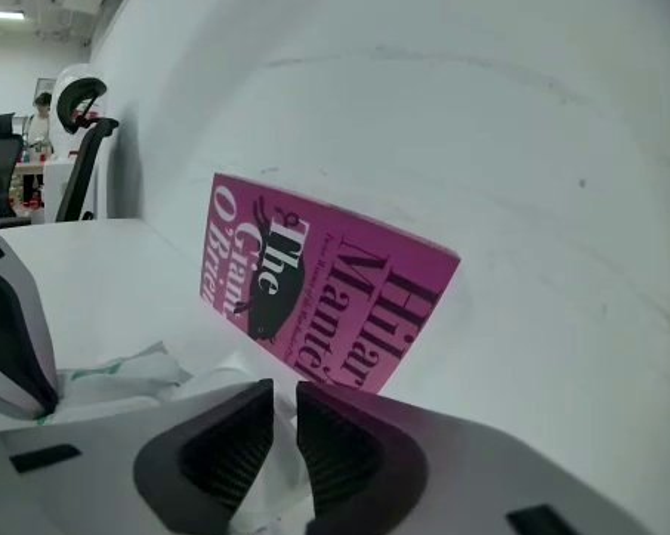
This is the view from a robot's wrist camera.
Operator: Need the closer of the spot at (151, 254) and the spot at (246, 124) to the camera.
Robot: spot at (246, 124)
Operator: So how far away from us is the spot at (122, 288) in this picture (millimeters)?
Robot: 218
Operator: the camera and the spot at (416, 305) more than 70 millimeters apart?
Robot: yep
Operator: camera to the spot at (374, 314) distance pls
Answer in millimeters.
Robot: 170
